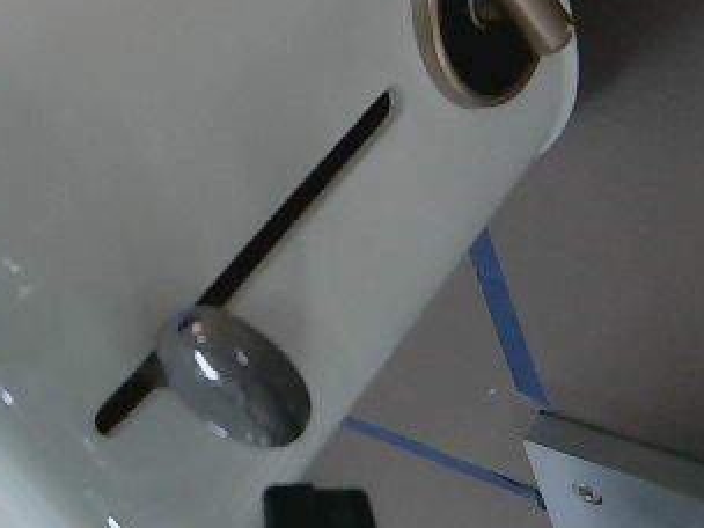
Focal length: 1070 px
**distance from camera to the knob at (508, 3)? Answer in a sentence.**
The knob at (508, 3) sits 191 mm from the camera.

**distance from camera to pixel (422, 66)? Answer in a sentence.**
Pixel (422, 66) sits 189 mm from the camera.

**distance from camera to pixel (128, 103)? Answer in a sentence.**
Pixel (128, 103) sits 152 mm from the camera.

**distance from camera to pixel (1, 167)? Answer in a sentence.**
Pixel (1, 167) sits 143 mm from the camera.

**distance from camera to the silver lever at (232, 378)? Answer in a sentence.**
The silver lever at (232, 378) sits 141 mm from the camera.

